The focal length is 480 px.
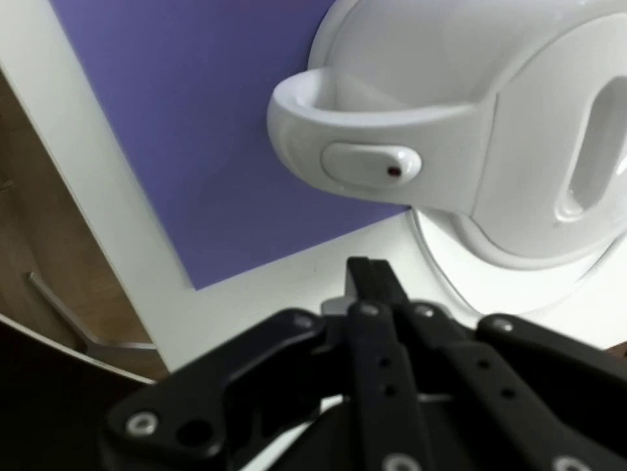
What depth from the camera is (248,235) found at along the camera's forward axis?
38.3 centimetres

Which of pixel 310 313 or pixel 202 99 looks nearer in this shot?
pixel 310 313

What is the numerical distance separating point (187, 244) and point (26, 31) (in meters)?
0.175

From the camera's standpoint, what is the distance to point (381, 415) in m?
0.081

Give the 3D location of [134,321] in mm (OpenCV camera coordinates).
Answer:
(-470, 225, 1228)

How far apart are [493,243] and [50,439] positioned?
0.967m

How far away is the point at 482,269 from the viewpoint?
481 millimetres

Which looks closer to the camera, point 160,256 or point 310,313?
point 310,313

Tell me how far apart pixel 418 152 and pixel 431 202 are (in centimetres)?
2.4

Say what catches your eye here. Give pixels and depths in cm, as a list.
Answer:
- oval white switch (364, 165): 18.6 cm

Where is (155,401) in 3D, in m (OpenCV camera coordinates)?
(-0.030, 0.032, 0.089)

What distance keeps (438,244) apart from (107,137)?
294 mm

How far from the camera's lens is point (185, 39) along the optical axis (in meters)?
0.300

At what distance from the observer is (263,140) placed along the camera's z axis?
348 mm

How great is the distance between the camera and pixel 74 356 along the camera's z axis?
1.091 metres

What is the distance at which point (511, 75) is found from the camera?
17.8cm

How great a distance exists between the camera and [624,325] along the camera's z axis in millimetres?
604

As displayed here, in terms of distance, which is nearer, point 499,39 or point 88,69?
point 499,39
